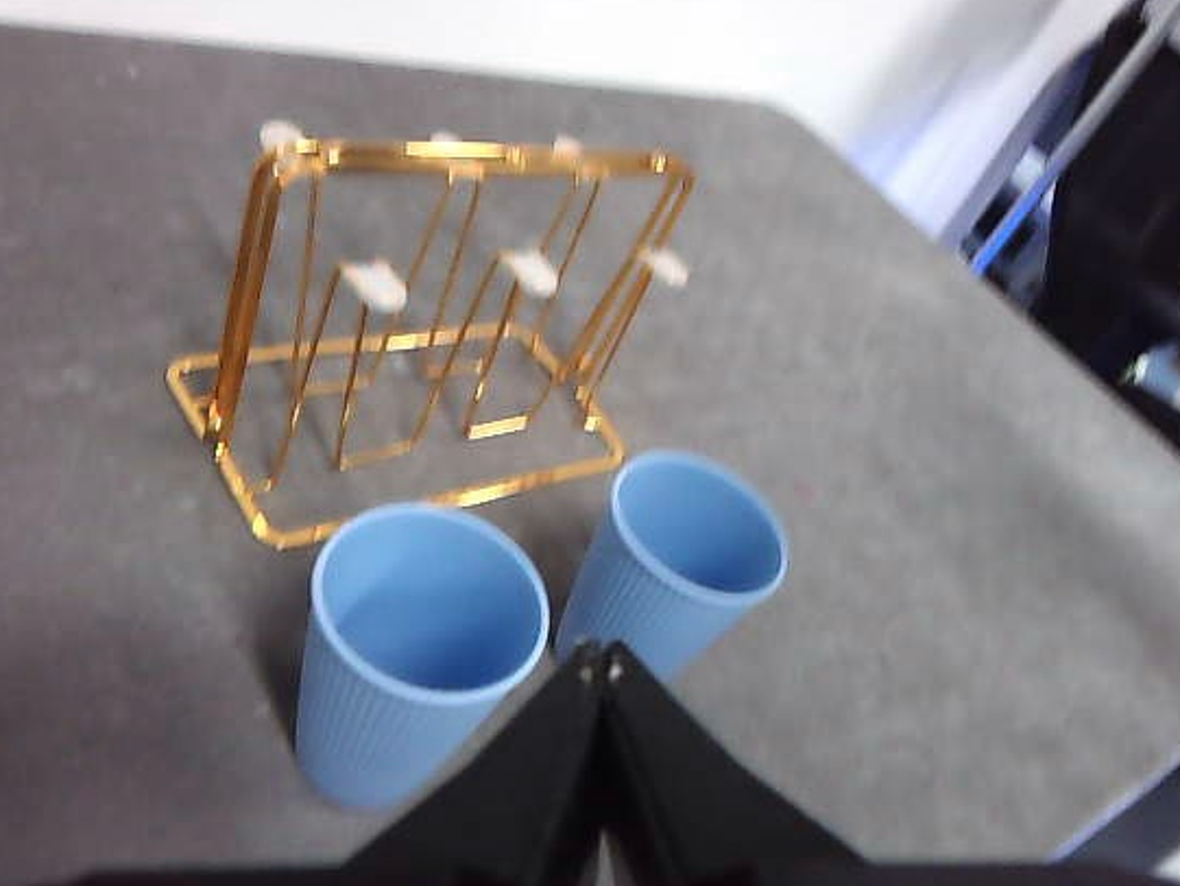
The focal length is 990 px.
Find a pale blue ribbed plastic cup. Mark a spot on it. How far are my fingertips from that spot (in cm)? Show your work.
Where the fingertips would meet: at (600, 674), depth: about 13.3 cm
Pale blue ribbed plastic cup: at (432, 614), depth: about 40.0 cm
Ahead = object depth - fingertip depth = 40.0 - 13.3 = 26.7 cm
Right of the fingertips: about -6.8 cm
Down from the fingertips: about 3.0 cm
Straight-line distance = sqrt(ahead^2 + right^2 + down^2) = sqrt(26.7^2 + (-6.8)^2 + 3.0^2) = 27.7 cm
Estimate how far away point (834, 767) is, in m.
0.505
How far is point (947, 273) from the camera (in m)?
1.022
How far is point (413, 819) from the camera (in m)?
0.086
